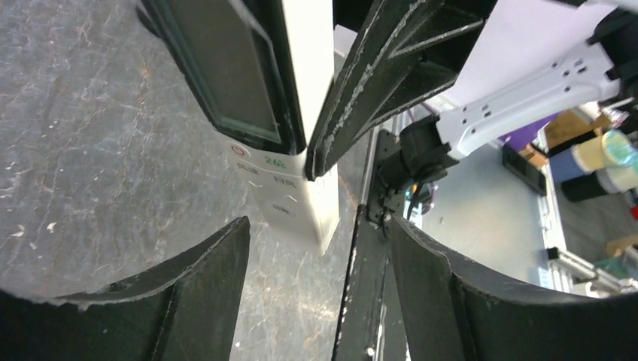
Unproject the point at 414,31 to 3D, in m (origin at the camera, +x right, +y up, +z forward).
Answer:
(0.027, 0.045, 0.097)

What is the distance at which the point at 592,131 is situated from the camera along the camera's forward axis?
2450 millimetres

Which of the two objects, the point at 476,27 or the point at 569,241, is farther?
the point at 569,241

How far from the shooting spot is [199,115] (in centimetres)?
46.5

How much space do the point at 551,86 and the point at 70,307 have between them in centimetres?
47.1

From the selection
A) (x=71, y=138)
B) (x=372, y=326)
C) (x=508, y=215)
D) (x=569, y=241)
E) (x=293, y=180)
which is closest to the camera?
(x=293, y=180)

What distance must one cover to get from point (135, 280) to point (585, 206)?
354.4 cm

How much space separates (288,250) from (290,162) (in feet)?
1.239

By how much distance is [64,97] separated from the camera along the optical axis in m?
0.386

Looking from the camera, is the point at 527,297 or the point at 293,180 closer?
the point at 527,297

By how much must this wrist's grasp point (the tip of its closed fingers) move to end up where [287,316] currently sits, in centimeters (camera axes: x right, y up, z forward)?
(-4.4, -15.4, 26.4)

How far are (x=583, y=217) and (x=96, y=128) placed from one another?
3.336 m

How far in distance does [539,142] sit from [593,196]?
2.200 meters

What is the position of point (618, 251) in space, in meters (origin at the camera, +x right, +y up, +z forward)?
(2.329, -0.562, 2.541)

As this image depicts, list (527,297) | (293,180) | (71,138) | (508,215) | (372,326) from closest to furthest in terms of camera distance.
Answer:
(527,297) < (293,180) < (71,138) < (372,326) < (508,215)

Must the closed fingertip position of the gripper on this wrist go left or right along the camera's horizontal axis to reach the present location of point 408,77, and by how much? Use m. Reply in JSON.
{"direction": "right", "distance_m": 0.034}

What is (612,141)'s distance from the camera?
2252 mm

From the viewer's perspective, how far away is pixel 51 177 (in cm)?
34.8

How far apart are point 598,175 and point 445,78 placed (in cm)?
304.0

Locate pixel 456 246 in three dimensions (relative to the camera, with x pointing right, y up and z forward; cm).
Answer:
(25.0, -12.4, 61.1)

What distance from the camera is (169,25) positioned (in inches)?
2.47

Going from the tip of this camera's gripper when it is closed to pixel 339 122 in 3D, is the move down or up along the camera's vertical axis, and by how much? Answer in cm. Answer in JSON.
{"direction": "up", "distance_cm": 3.5}

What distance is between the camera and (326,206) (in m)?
0.126

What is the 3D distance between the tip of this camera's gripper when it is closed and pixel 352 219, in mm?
380

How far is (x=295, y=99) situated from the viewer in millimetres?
71

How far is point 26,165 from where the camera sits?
1.123 feet

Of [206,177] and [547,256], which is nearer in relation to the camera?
[206,177]
